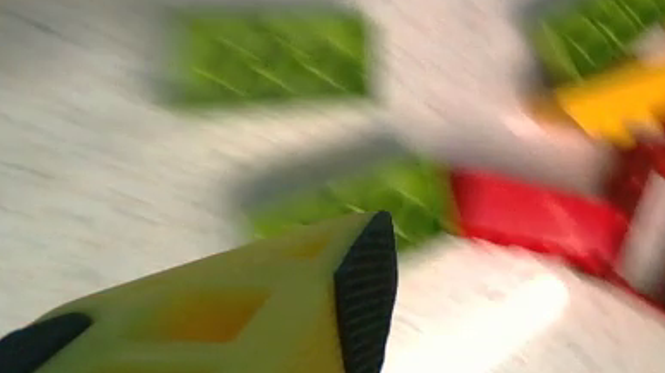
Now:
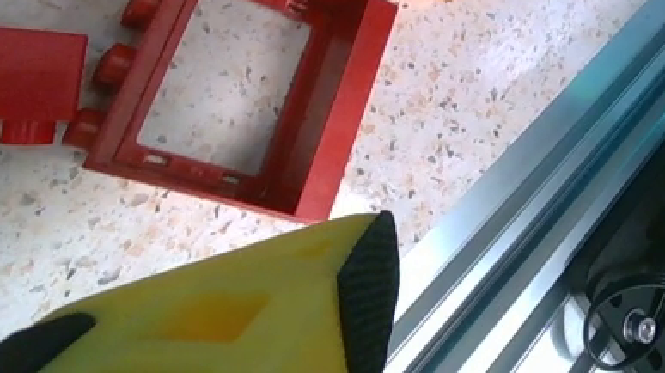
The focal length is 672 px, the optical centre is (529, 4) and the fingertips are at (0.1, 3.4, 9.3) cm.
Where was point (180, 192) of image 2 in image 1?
[639, 304]
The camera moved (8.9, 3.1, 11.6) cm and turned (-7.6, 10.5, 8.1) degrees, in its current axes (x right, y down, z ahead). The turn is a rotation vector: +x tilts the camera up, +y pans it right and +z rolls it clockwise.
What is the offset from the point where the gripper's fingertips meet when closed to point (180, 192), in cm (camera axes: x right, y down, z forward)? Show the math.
In image 1: (639, 304)
Lens distortion: small
Corrected for the turn = (639, 304) rotated by (7.6, -10.5, -8.1) degrees = (545, 190)
Parallax in x = 545 - 180 = 365 px
Pixels from centre = 545 - 529 = 16 px
Depth = (focal length * move right - pixels from centre * move ahead) / parallax = (672 * 8.9 - 16 * 11.6) / 365 = (5980.8 - 185.6) / 365 = 5795.2 / 365 = 15.9 cm
Right of the camera: about -8.4 cm
Down from the camera: about 4.5 cm
Offset = (right, down, depth) - fingertips = (-8.4, 4.5, 15.9) - (0.1, 3.4, 9.3) = (-8.5, 1.1, 6.6) cm
Between the fingers? no
